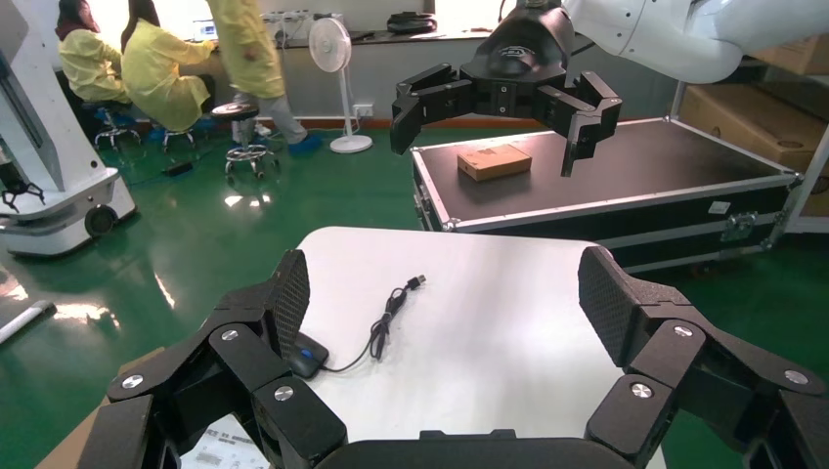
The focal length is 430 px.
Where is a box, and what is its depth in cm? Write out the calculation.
Location: (488, 163)
Opposite edges: (460, 169), (526, 155)
Apparent span = √((526 - 460)² + (169 - 155)²) = 67 px
Real span ≈ 26.3 cm
Depth = focal length × real span / apparent span = 430 × 26.3 / 67 = 168.8 cm
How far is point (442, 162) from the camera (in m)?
1.727
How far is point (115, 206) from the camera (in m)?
2.459
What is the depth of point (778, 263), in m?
1.913
